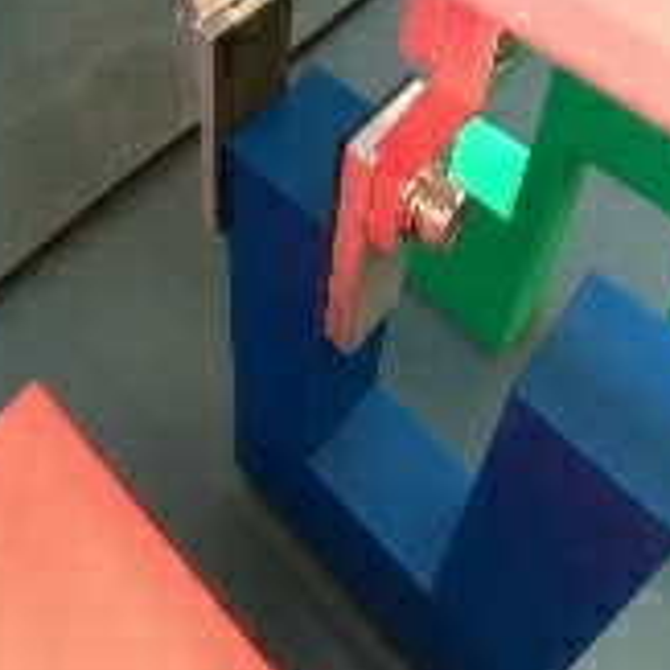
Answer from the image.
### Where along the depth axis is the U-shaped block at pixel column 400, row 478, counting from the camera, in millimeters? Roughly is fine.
The camera depth at the U-shaped block at pixel column 400, row 478 is 178 mm.

